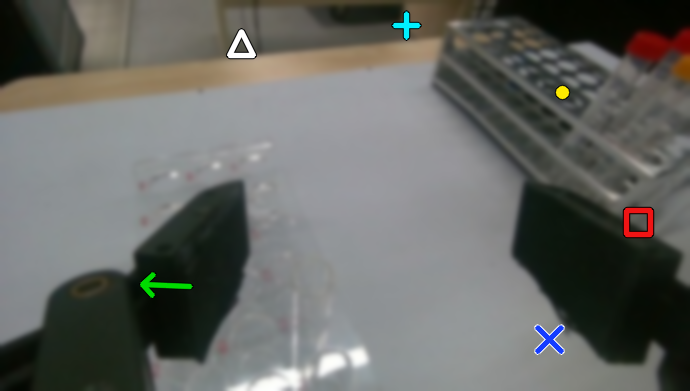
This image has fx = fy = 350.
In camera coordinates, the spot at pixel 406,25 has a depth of 217 cm.
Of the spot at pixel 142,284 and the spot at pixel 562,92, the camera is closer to the spot at pixel 142,284.
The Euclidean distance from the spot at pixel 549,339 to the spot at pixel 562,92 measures 20 cm.
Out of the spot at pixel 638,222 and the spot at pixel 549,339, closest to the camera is the spot at pixel 549,339.
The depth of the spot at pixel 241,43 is 180 cm.
